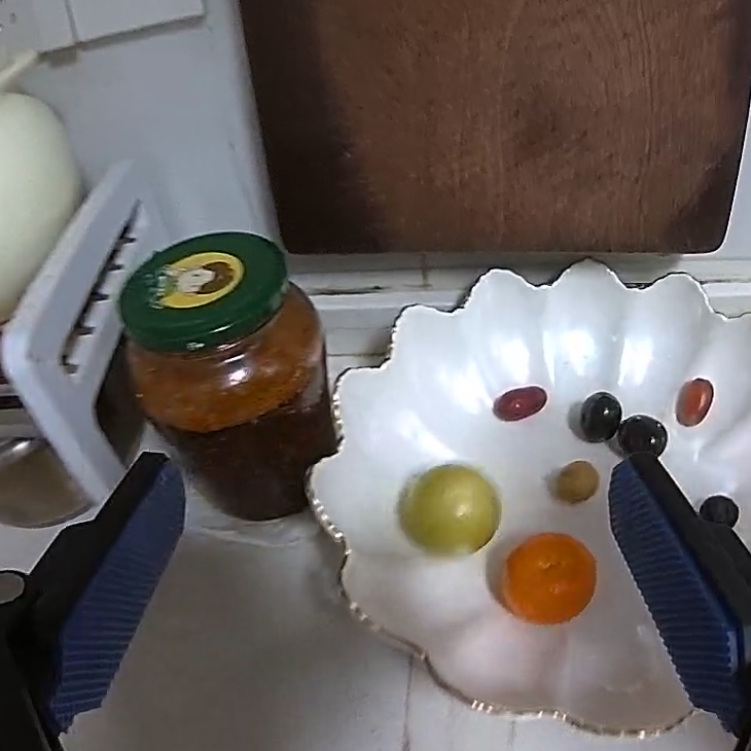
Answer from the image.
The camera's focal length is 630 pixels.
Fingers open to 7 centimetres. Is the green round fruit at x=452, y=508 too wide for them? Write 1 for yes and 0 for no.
0
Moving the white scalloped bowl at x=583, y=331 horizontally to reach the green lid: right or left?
left
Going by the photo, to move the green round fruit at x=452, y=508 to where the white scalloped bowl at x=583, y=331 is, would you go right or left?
right
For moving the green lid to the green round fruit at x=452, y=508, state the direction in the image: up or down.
down
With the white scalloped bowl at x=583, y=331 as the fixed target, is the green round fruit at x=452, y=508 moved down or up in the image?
up
